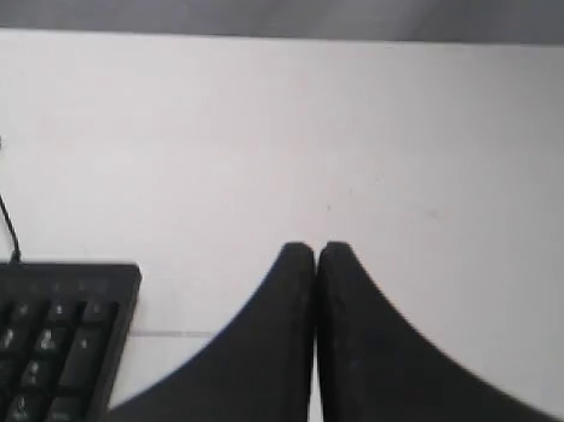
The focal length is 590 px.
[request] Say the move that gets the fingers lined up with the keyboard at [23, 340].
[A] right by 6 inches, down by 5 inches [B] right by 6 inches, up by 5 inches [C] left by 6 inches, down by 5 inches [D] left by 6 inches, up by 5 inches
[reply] [C] left by 6 inches, down by 5 inches
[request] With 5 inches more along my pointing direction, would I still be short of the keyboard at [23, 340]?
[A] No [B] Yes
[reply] [B] Yes
